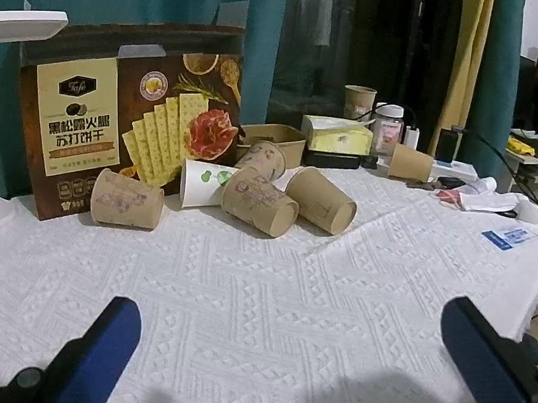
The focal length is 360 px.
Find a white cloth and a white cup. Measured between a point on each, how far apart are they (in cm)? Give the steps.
White cloth: pixel (288, 388), depth: about 26.1 cm
White cup: pixel (201, 178), depth: about 48.1 cm
Difference in the image plane: about 21.6 cm
Depth difference = 48.1 - 26.1 = 22.0 cm
Straight-line distance = sqrt(difference in the image plane^2 + depth difference^2) = sqrt(21.6^2 + 22.0^2) = 30.8 cm
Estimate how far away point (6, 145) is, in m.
0.445
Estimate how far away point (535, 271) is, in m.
0.440
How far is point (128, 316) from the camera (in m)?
0.102
